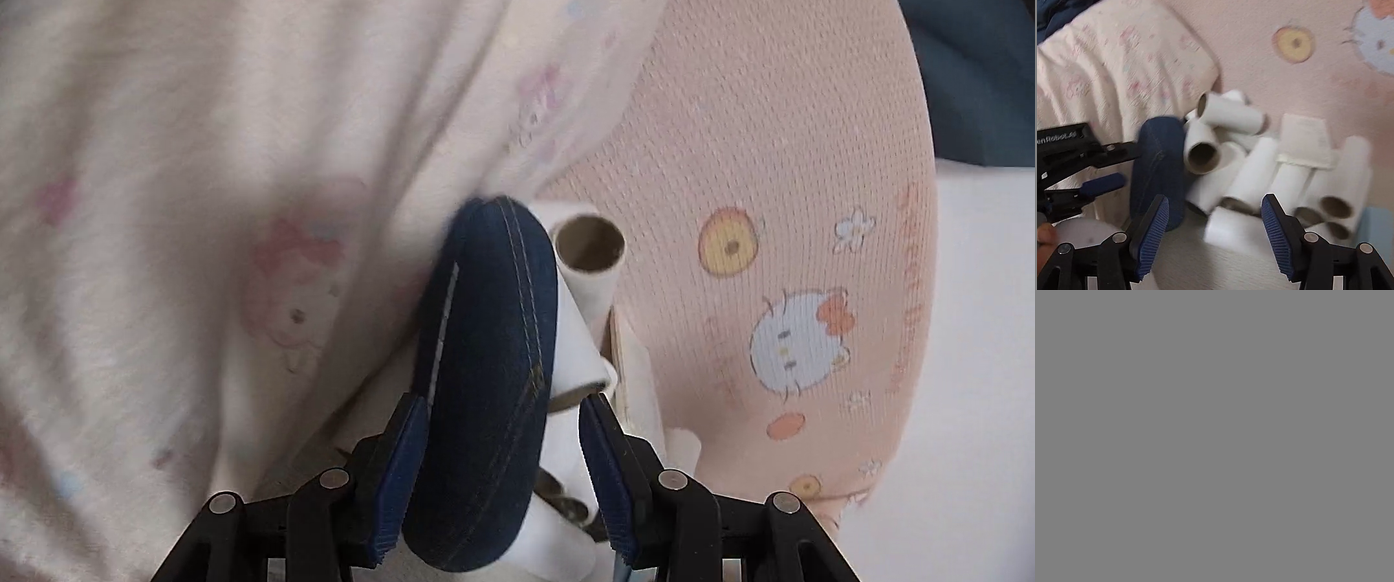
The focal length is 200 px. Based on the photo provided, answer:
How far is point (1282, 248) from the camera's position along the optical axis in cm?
7.5

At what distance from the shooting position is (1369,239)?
0.181 meters

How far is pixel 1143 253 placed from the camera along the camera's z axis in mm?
69

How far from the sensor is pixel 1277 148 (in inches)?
10.97

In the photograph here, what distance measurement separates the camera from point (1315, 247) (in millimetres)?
65

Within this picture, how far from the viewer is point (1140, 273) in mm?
61

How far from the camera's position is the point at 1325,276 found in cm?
5.0

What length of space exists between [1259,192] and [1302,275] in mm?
189

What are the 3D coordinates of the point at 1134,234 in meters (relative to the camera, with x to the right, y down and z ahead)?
(-0.035, 0.039, 0.075)

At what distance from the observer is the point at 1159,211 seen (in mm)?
95

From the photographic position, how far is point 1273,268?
217mm

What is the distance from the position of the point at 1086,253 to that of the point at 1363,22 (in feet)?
1.301

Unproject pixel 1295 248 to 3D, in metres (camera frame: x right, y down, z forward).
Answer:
(0.033, 0.042, 0.069)

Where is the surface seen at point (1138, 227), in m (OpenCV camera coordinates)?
(-0.034, 0.037, 0.080)

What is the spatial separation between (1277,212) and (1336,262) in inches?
1.59
